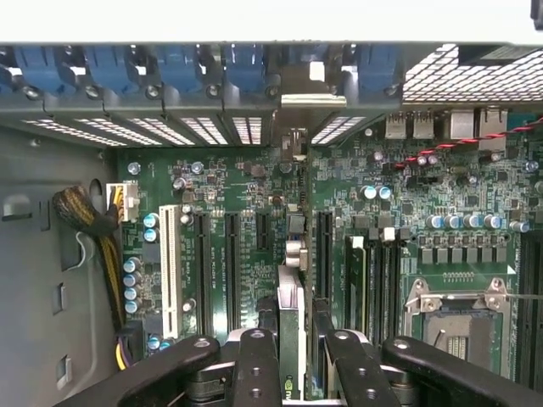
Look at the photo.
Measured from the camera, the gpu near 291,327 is 13 cm away.
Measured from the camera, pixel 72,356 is 18 cm away.
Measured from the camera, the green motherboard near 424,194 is 23 cm away.
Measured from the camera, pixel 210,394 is 9 cm away.
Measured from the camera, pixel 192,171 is 22 cm away.
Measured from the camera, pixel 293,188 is 22 cm away.
